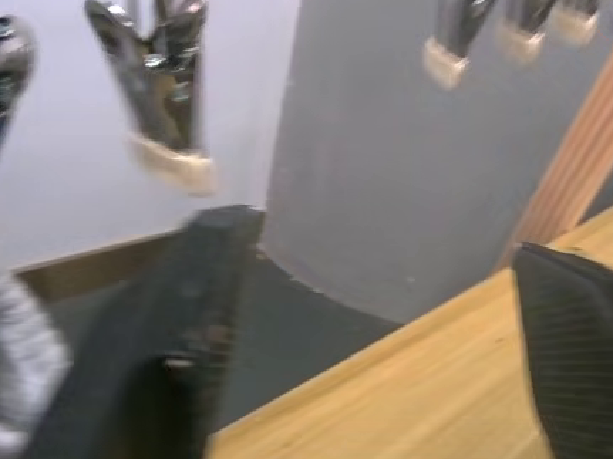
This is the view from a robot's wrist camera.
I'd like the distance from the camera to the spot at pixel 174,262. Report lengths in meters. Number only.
0.077
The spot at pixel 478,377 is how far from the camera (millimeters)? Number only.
351
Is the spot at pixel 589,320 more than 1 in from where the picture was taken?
yes
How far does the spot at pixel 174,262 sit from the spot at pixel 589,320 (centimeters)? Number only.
5.7
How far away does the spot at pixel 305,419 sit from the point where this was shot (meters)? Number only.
0.327
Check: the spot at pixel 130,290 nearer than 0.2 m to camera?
yes
